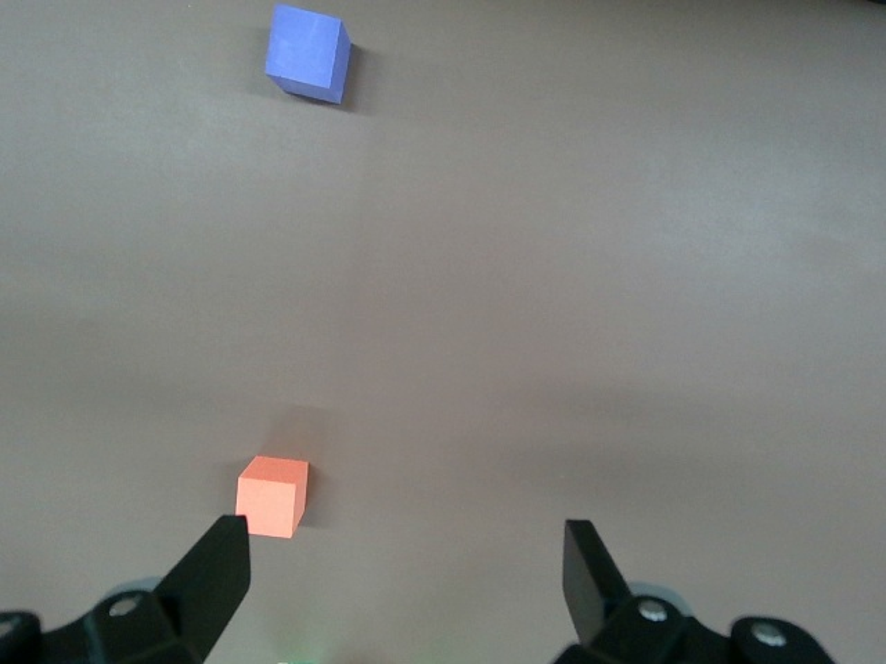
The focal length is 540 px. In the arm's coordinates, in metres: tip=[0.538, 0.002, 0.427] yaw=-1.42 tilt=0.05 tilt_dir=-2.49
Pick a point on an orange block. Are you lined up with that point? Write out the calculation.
Orange block: at (272, 484)
Going straight down, the gripper lands at: (422, 324)
Gap right in the picture ≈ -0.159 m
Gap up in the picture ≈ -0.158 m
Picture right, in the arm's axes = (cos(yaw), sin(yaw)) = (cos(-1.42), sin(-1.42)) = (0.150, -0.989)
Picture up, in the arm's axes = (-sin(yaw), cos(yaw)) = (0.989, 0.150)
Move = gap right · picture right + gap up · picture up = -0.159 · (0.150, -0.989) + (-0.158) · (0.989, 0.150) = (-0.180, 0.134) m
Target = tip + move = (0.538, 0.002) + (-0.180, 0.134) = (0.358, 0.136) m
Length of the move = √((-0.180)² + 0.134²) = 0.224 m
Lined up (within 0.02 m)? 0.224 ≥ 0.02, so no
